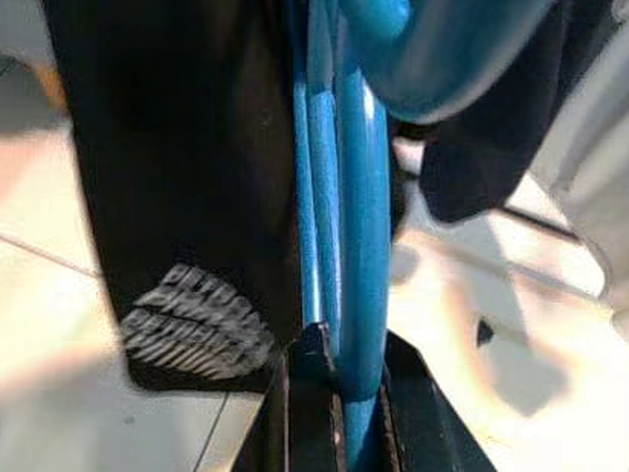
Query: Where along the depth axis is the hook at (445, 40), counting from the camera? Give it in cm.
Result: Approx. 6.5 cm
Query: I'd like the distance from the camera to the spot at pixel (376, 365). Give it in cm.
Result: Approx. 7.6 cm
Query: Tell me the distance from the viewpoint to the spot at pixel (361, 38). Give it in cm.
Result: Approx. 7.0 cm
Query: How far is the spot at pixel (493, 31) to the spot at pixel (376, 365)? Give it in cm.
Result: Approx. 4.1 cm
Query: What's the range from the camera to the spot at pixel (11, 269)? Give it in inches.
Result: Approx. 32.3 in
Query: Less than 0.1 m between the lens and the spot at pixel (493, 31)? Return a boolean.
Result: True
